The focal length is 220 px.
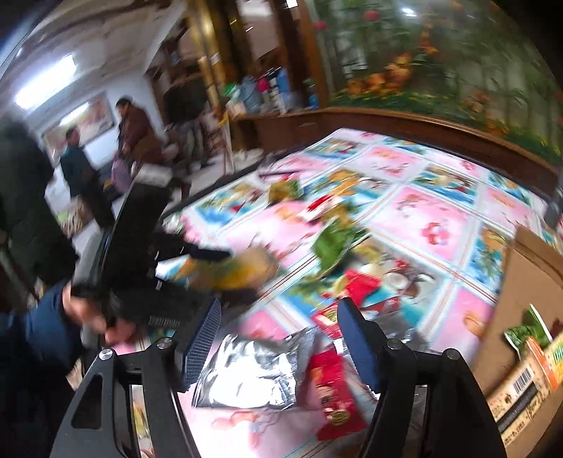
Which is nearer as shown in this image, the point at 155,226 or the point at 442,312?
the point at 155,226

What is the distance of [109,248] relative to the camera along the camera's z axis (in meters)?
0.113

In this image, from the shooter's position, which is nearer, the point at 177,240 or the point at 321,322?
the point at 321,322

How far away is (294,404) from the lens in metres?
0.120

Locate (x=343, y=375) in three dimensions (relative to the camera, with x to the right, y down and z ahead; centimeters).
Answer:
(4.7, 9.5, 13.0)

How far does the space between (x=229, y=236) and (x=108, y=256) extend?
0.204 meters

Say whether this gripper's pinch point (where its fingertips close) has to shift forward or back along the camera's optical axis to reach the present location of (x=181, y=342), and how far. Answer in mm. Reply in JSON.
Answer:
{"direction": "back", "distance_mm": 52}

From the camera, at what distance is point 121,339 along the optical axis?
0.173 m

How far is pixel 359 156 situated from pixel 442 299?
38.3 cm

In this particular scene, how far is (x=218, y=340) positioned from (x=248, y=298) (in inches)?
2.19

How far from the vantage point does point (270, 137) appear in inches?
62.57

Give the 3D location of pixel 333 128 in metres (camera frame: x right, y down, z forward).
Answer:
(0.382, -0.784, 1.298)

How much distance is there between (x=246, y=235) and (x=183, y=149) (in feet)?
12.530

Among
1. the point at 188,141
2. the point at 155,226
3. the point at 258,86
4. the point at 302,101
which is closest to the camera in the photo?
the point at 155,226

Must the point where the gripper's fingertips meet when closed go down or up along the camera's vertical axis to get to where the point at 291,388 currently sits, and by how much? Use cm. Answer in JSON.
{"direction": "down", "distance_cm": 6.5}

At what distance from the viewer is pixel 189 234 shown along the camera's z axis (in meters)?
0.344

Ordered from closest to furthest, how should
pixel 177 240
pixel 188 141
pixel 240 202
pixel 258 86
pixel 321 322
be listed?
1. pixel 321 322
2. pixel 177 240
3. pixel 240 202
4. pixel 258 86
5. pixel 188 141

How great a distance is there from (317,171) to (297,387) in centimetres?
38.5

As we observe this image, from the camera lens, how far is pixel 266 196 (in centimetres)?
38.1

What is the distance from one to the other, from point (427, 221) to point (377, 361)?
0.258 m

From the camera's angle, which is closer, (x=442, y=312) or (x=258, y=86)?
(x=442, y=312)

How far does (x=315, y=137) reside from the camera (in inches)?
56.26

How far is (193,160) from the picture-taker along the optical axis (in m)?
3.476

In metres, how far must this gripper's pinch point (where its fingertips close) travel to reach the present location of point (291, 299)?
0.083

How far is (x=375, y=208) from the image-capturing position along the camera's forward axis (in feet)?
0.944

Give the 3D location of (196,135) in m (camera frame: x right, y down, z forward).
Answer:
(-1.404, -1.854, 3.212)

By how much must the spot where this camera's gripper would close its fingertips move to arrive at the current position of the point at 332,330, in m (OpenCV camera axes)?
(0.045, 0.038, 0.040)
